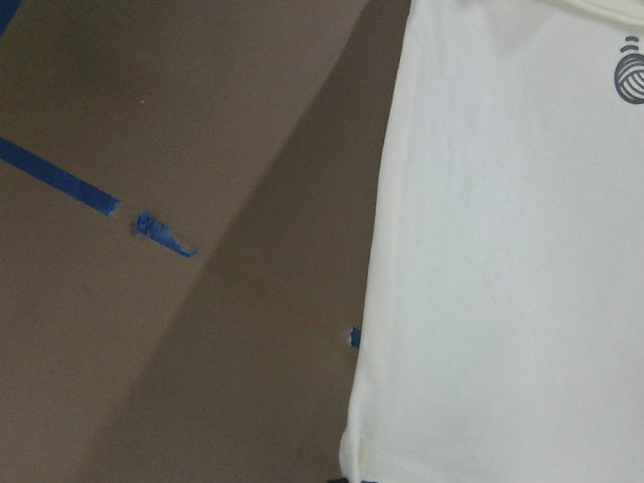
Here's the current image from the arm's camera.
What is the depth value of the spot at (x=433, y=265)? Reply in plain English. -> The camera is 27.2 centimeters from the spot at (x=433, y=265).
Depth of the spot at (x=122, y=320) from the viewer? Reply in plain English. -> Around 25.7 centimeters.
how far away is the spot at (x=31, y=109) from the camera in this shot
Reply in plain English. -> About 24.6 centimeters from the camera.
